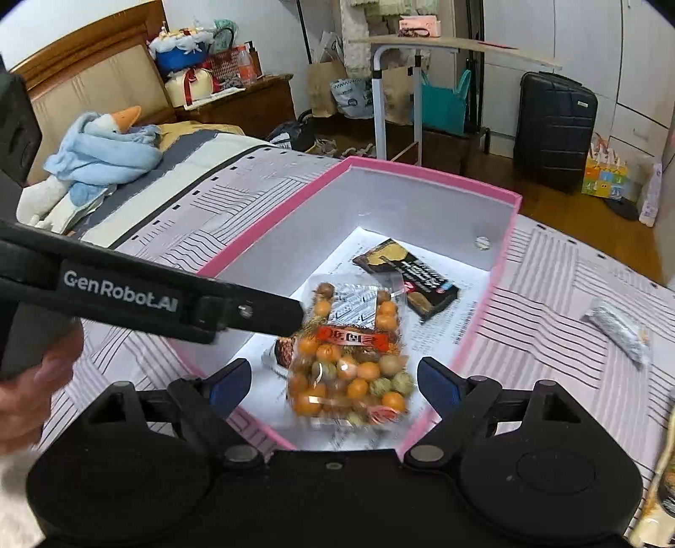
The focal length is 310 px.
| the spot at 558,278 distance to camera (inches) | 12.3 |
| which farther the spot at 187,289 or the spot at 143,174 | spot at 143,174 |
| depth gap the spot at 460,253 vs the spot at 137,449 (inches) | 11.7 |
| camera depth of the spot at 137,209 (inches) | 23.6 |
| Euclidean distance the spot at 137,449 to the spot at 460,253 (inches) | 14.3 |
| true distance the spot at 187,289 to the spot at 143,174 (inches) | 34.0 |
